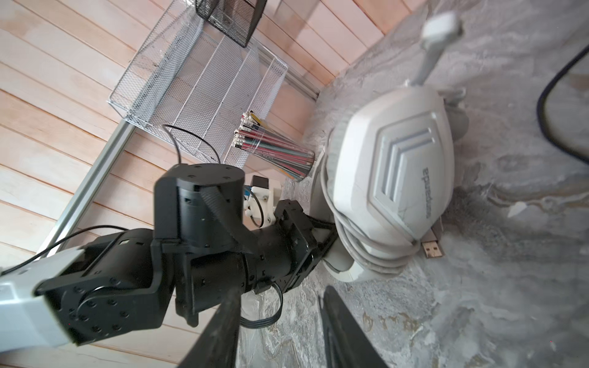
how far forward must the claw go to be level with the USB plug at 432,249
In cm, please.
7.5cm.
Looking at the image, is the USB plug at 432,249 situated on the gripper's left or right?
Right.
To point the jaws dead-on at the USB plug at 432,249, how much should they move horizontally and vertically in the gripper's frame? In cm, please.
13.8cm to the right, then 4.7cm down.
